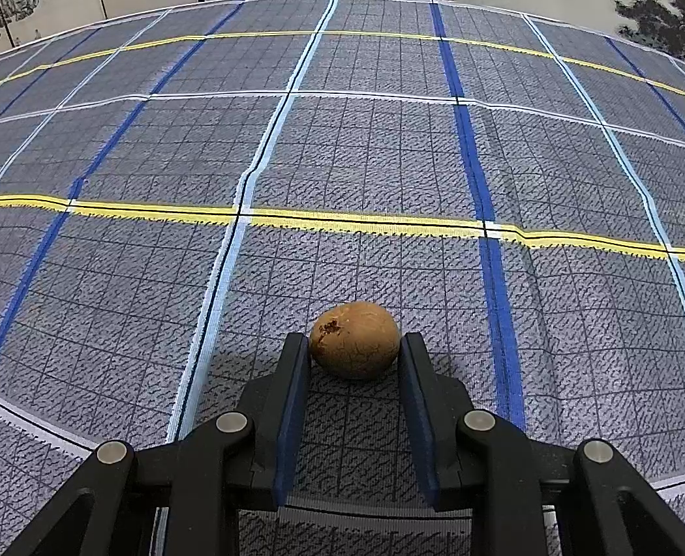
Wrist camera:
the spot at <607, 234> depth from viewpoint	15.7 cm
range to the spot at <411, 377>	9.7 cm
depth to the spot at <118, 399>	12.2 cm
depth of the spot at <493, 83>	23.6 cm
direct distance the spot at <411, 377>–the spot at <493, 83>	22.6 cm
